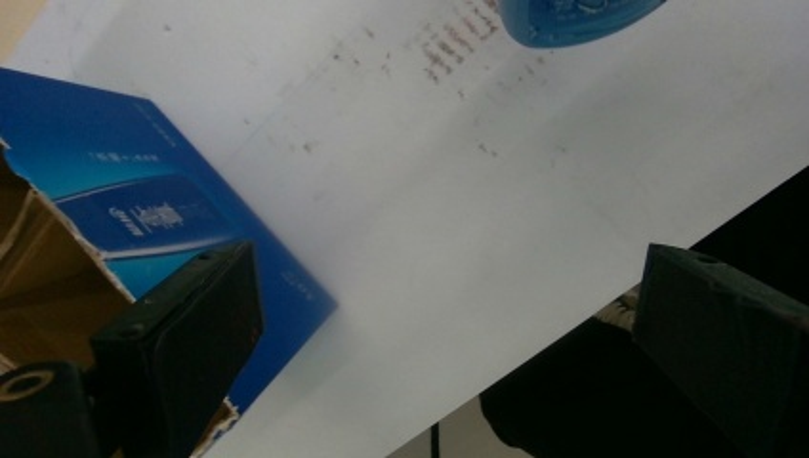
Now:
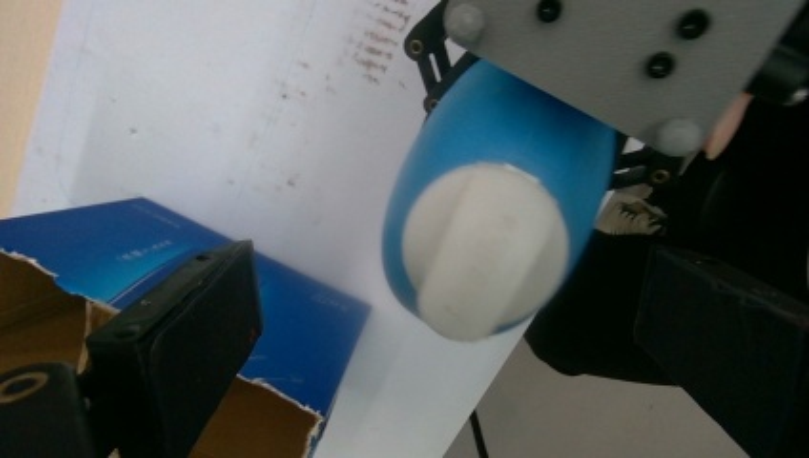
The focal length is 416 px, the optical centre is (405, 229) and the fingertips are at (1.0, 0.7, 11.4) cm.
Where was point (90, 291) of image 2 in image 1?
[40, 179]
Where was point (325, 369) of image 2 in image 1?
[269, 356]
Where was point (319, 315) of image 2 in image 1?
[283, 293]
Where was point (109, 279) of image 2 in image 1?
[69, 174]
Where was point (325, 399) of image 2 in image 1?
[251, 393]
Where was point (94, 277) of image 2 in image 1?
[52, 165]
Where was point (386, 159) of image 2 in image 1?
[414, 163]
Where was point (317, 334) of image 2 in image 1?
[271, 316]
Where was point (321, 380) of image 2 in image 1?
[258, 370]
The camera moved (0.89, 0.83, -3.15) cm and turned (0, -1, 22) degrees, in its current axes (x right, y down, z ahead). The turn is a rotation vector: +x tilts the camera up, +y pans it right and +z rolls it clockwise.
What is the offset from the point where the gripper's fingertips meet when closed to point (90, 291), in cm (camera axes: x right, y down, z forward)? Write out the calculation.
In image 1: (40, 179)
Lens distortion: small
Without the rotation = (40, 179) rotated by (0, 1, -22) degrees = (60, 317)
Parallax in x = 60 - 90 = -30 px
Pixels from centre = 60 - 405 = -345 px
Depth = (focal length × move right - pixels from centre × move ahead) / parallax = (416 × 0.89 - (-345) × (-3.15)) / (-30) = (370.24 - 1086.75) / (-30) = -716.51 / (-30) = 23.9 cm
Right of the camera ≈ -18.3 cm
Down from the camera ≈ 3.6 cm
From the fingertips = (right, down, depth) - fingertips = (-18.3, 3.6, 23.9) - (1.0, 0.7, 11.4) = (-19.3, 2.9, 12.5) cm
Would closing now pinch that exact spot? no
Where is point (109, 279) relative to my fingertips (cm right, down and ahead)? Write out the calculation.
In image 1: (69, 174)
Lens distortion: small
Without the rotation = (69, 174) rotated by (0, 1, -22) degrees = (84, 301)
Parallax in x = 84 - 109 = -25 px
Pixels from centre = 84 - 405 = -321 px
Depth = (focal length × move right - pixels from centre × move ahead) / parallax = (416 × 0.89 - (-321) × (-3.15)) / (-25) = (370.24 - 1011.15) / (-25) = -640.91 / (-25) = 25.6 cm
Right of the camera ≈ -18.4 cm
Down from the camera ≈ 3.1 cm
From the fingertips = (right, down, depth) - fingertips = (-18.4, 3.1, 25.6) - (1.0, 0.7, 11.4) = (-19.4, 2.4, 14.2) cm
Would closing now pinch that exact spot? no
